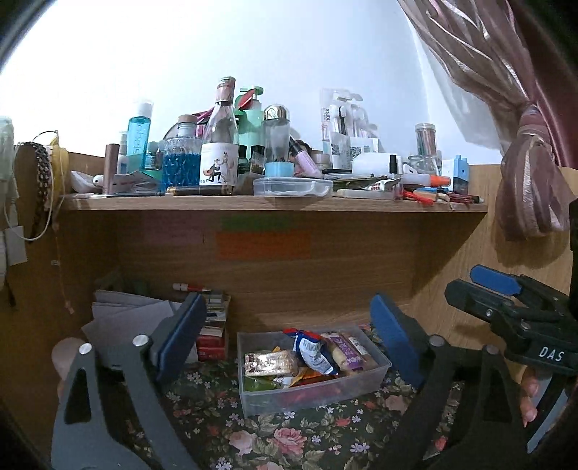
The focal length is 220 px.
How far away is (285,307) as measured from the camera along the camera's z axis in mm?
511

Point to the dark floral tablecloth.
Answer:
(289,441)

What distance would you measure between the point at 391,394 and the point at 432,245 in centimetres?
37.5

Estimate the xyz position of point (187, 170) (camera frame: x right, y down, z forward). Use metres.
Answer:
(-0.132, -0.083, 0.261)

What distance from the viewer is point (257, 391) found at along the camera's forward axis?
258 millimetres

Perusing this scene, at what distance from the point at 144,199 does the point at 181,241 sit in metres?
0.239

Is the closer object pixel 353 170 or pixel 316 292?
pixel 353 170

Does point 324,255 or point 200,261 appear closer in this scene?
point 200,261

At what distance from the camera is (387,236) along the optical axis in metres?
0.520

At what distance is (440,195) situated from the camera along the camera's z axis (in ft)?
0.985

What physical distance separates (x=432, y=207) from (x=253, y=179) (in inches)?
10.35

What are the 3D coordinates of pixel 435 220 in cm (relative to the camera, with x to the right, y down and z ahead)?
(37.5, -3.4, 47.9)

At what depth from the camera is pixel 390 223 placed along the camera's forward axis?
514 millimetres

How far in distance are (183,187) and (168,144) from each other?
0.271 feet

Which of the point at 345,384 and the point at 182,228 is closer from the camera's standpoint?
the point at 345,384

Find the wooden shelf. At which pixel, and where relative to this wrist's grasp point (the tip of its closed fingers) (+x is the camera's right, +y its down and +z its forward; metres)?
(275, 204), offset (-0.015, -0.067, 0.115)

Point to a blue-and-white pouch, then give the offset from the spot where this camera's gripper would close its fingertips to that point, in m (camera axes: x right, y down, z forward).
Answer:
[313,353], offset (0.038, 0.149, 0.176)

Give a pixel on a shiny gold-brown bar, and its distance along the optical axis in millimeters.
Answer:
(269,363), 290 millimeters

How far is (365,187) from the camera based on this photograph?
28.1 centimetres

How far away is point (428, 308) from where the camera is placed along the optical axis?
1.584 feet

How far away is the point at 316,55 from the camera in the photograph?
41.9 cm

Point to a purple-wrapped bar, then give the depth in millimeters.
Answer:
[345, 351], 332 millimeters
